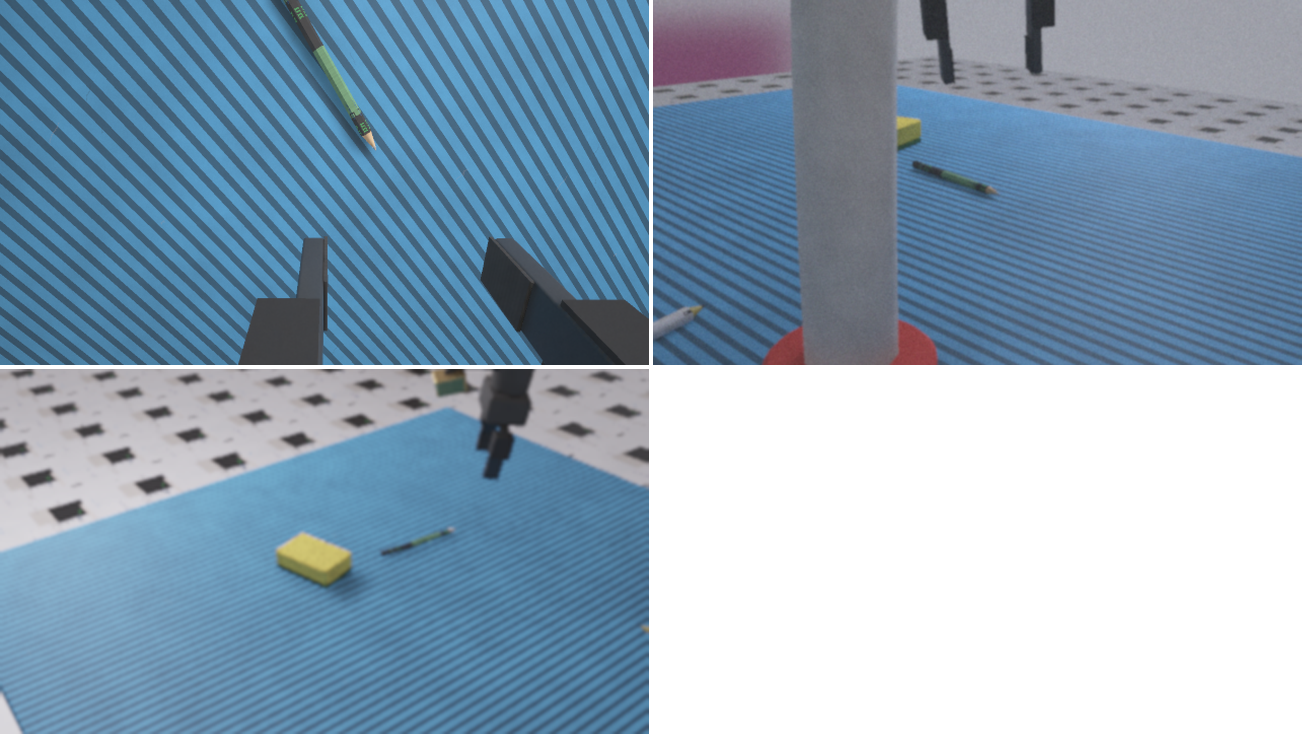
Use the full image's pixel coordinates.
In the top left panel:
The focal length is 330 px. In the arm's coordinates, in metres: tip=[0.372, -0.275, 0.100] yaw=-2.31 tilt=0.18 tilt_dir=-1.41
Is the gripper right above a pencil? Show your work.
Pencil: at (329, 69)
Spot straight below the gripper: (352, 189)
Error right in the image ≈ -0.019 m
Error up in the image ≈ 0.089 m
Image right, in the arm's axes = (cos(yaw), sin(yaw)) = (cos(-2.31), sin(-2.31)) = (-0.674, -0.739)
Image up, in the arm's axes = (-sin(yaw), cos(yaw)) = (0.739, -0.674)
Move = error right × image right + error up × image up = -0.019 × (-0.674, -0.739) + 0.089 × (0.739, -0.674) = (0.079, -0.046) m
New position = tip + move = (0.372, -0.275) + (0.079, -0.046) = (0.451, -0.321) m
Distance to move = √(0.079² + (-0.046)²) = 0.091 m
Lined up (within 0.02 m)? 0.091 ≥ 0.02, so no
